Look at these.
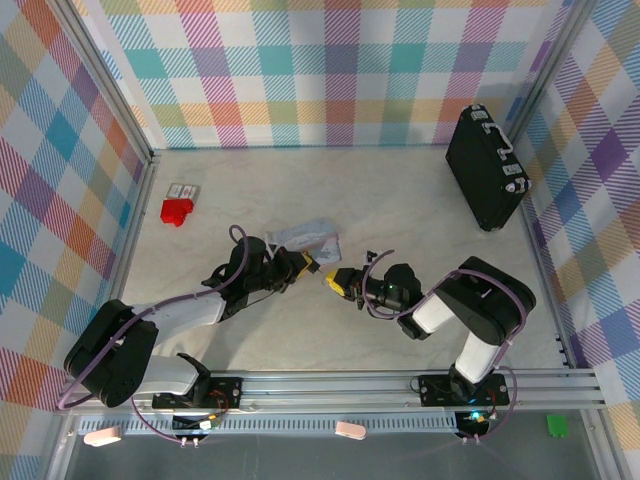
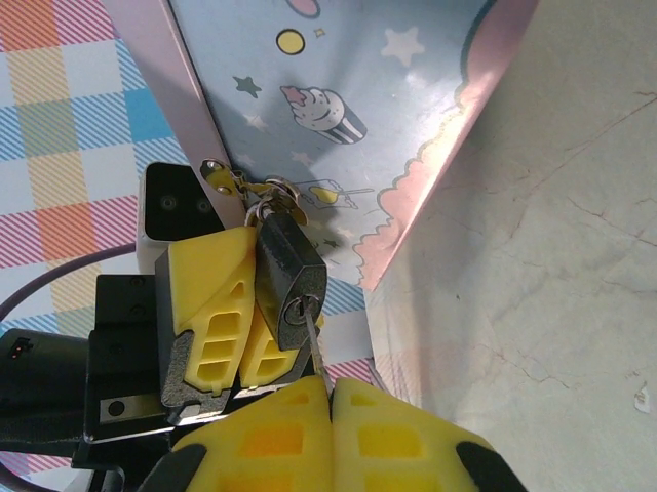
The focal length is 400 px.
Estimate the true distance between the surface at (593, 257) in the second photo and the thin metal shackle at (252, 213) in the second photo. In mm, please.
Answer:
118 millimeters.
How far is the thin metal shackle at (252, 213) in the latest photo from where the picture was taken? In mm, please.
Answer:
135 millimeters.
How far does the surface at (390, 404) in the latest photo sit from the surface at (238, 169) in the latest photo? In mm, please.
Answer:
87 millimeters.
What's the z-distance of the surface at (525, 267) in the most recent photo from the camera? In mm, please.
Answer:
182 millimeters.
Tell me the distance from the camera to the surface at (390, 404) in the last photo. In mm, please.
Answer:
76 millimeters.
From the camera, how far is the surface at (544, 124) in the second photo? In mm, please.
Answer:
152 millimeters.
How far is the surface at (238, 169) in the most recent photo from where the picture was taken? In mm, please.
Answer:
131 millimeters.
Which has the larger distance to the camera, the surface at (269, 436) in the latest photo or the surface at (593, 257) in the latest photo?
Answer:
The surface at (593, 257) in the latest photo.
